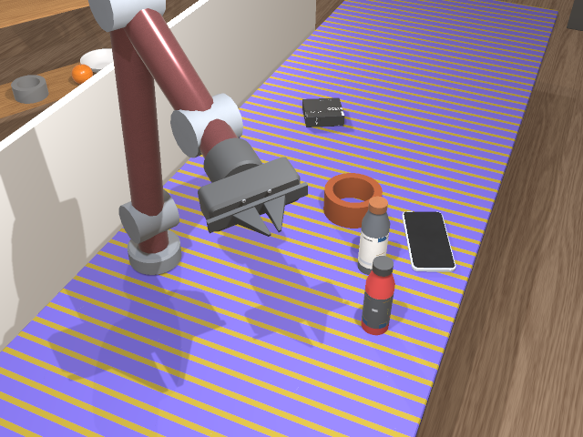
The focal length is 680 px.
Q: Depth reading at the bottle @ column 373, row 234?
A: 1.09 metres
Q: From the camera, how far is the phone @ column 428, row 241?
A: 1.20 metres
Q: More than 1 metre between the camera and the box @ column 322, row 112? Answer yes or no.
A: Yes
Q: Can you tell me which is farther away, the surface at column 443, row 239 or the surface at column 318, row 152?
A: The surface at column 318, row 152
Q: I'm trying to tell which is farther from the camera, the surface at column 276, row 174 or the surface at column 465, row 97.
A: The surface at column 465, row 97
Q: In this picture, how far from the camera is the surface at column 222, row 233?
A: 1.22 metres
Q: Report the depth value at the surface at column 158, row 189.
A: 1.05 metres
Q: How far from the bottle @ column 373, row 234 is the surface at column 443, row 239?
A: 0.18 metres
